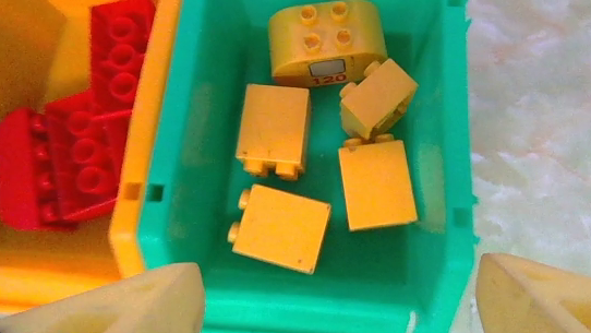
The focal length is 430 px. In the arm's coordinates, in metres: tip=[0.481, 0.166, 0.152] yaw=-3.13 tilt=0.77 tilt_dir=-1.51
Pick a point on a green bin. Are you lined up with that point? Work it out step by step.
Green bin: pixel (176, 177)
Where the gripper would land if lowered straight down: (352, 268)
Gap right in the picture ≈ -0.065 m
Gap up in the picture ≈ 0.036 m
Picture right, in the arm's axes = (cos(yaw), sin(yaw)) = (cos(-3.13), sin(-3.13)) = (-1.000, -0.012)
Picture up, in the arm's axes = (-sin(yaw), cos(yaw)) = (0.012, -1.000)
Move = gap right × picture right + gap up × picture up = -0.065 × (-1.000, -0.012) + 0.036 × (0.012, -1.000) = (0.065, -0.035) m
New position = tip + move = (0.481, 0.166) + (0.065, -0.035) = (0.546, 0.131) m
Distance to move = √(0.065² + (-0.035)²) = 0.074 m
Lined up (within 0.02 m)? 0.074 ≥ 0.02, so no
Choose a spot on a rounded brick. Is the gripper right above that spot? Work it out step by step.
Rounded brick: pixel (326, 40)
Where the gripper would land if lowered straight down: (352, 268)
Gap right in the picture ≈ -0.008 m
Gap up in the picture ≈ 0.109 m
Picture right, in the arm's axes = (cos(yaw), sin(yaw)) = (cos(-3.13), sin(-3.13)) = (-1.000, -0.012)
Picture up, in the arm's axes = (-sin(yaw), cos(yaw)) = (0.012, -1.000)
Move = gap right × picture right + gap up × picture up = -0.008 × (-1.000, -0.012) + 0.109 × (0.012, -1.000) = (0.009, -0.109) m
New position = tip + move = (0.481, 0.166) + (0.009, -0.109) = (0.490, 0.057) m
Distance to move = √(0.009² + (-0.109)²) = 0.109 m
Lined up (within 0.02 m)? 0.109 ≥ 0.02, so no
